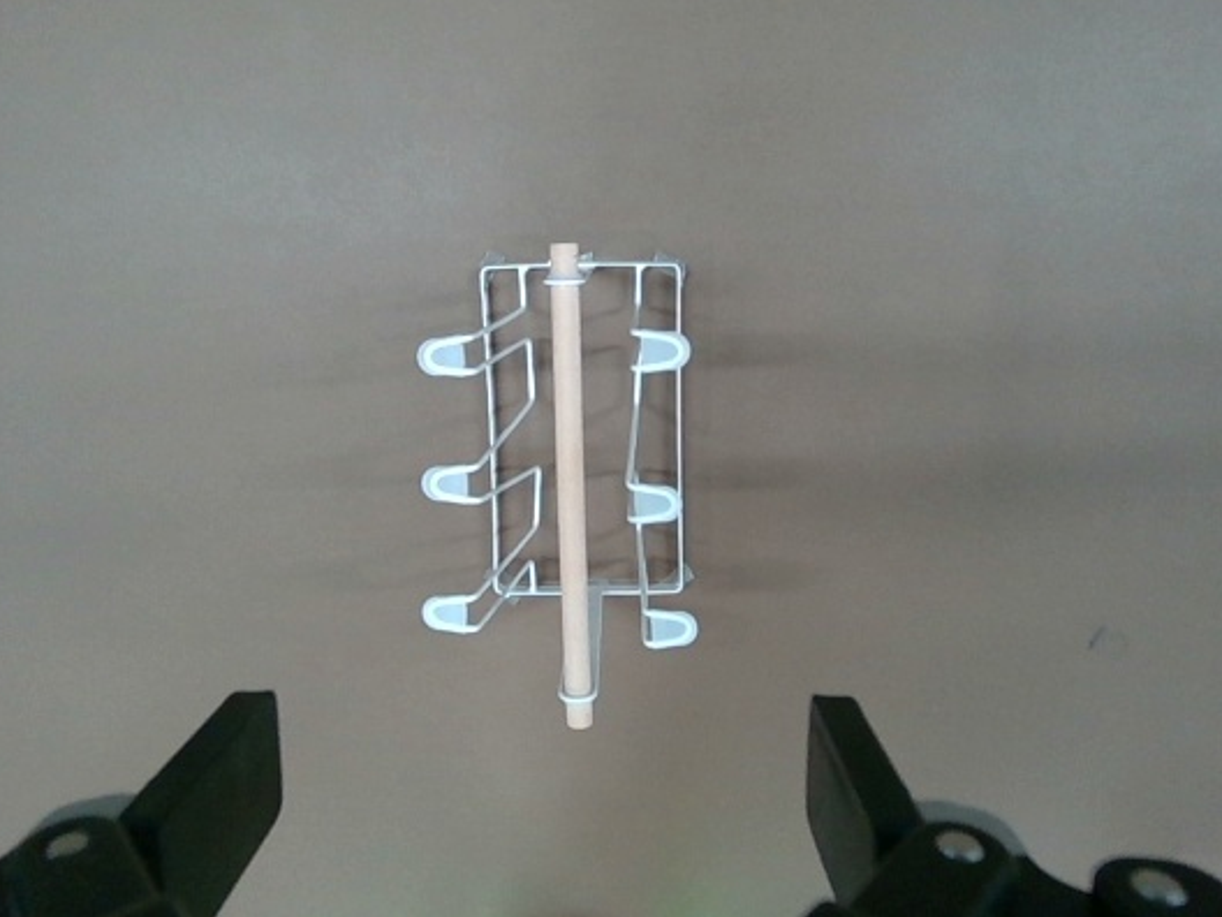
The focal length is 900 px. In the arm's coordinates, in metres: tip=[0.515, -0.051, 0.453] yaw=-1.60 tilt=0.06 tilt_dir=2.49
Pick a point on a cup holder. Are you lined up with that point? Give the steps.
Cup holder: pixel (651, 505)
Going straight down, the gripper lands at: (610, 407)
Offset right in the picture ≈ 0.025 m
Offset up in the picture ≈ -0.029 m
Picture right, in the arm's axes = (cos(yaw), sin(yaw)) = (cos(-1.60), sin(-1.60)) = (-0.029, -1.000)
Picture up, in the arm's axes = (-sin(yaw), cos(yaw)) = (1.000, -0.029)
Move = offset right × picture right + offset up × picture up = 0.025 × (-0.029, -1.000) + (-0.029) × (1.000, -0.029) = (-0.030, -0.024) m
Target = tip + move = (0.515, -0.051) + (-0.030, -0.024) = (0.485, -0.075) m
Length of the move = √((-0.030)² + (-0.024)²) = 0.038 m
Lined up (within 0.02 m)? 0.038 ≥ 0.02, so no
